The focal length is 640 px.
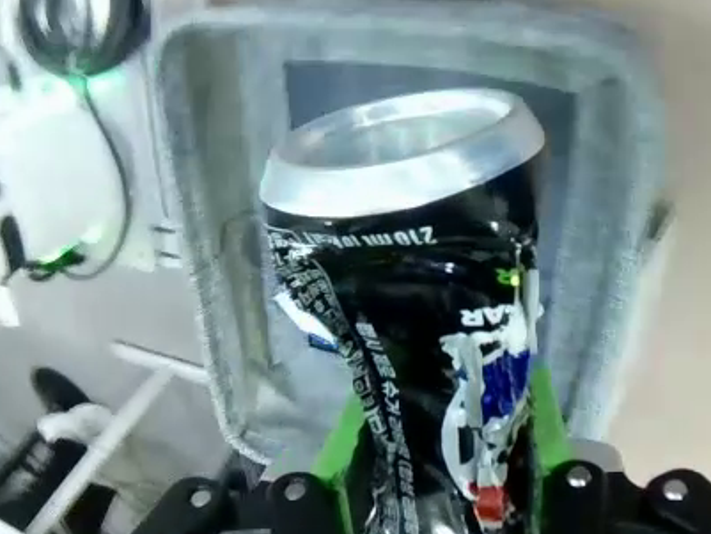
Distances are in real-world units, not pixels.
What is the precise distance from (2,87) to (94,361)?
5.709ft

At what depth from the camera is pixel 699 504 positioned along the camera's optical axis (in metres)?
0.089

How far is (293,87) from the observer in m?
0.345

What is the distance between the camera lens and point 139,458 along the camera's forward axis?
88.91 inches

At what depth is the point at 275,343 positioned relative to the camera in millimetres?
437

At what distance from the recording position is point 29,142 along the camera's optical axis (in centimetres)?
51.7

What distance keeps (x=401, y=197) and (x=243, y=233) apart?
0.969 ft

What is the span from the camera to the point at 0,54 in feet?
1.873

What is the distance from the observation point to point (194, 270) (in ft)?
1.110

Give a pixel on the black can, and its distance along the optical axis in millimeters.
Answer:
[417, 350], 112 millimeters

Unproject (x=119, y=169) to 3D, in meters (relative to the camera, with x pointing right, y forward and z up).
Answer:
(-0.233, 0.593, 0.092)

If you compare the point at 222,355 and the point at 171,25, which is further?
the point at 222,355

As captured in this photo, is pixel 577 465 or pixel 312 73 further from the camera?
pixel 312 73

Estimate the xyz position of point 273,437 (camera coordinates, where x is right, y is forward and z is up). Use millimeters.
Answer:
(-56, 415, -113)

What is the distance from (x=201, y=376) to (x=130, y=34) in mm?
1507

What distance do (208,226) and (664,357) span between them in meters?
0.280

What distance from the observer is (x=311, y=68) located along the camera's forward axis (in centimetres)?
33.4

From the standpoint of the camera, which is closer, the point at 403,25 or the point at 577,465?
the point at 577,465

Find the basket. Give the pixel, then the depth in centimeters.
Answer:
(206, 235), 33.7 centimeters
